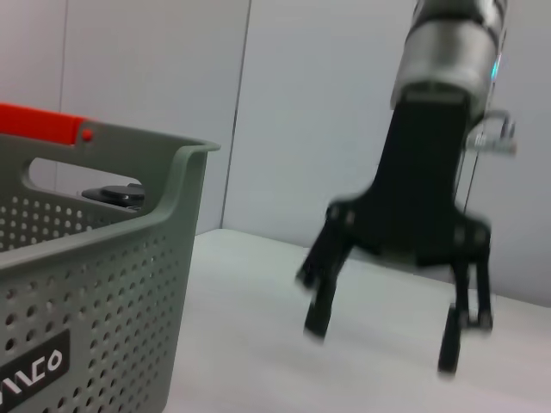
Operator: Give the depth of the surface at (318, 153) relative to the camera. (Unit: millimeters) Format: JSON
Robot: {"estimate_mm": 853}
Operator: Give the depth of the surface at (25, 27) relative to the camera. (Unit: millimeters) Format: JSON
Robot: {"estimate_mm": 481}
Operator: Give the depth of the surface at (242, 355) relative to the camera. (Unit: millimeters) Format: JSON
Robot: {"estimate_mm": 471}
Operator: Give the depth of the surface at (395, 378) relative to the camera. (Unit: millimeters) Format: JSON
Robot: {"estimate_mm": 473}
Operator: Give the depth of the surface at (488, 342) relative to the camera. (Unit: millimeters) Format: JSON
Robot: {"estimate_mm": 590}
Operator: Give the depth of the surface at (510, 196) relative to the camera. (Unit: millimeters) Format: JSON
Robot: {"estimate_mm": 778}
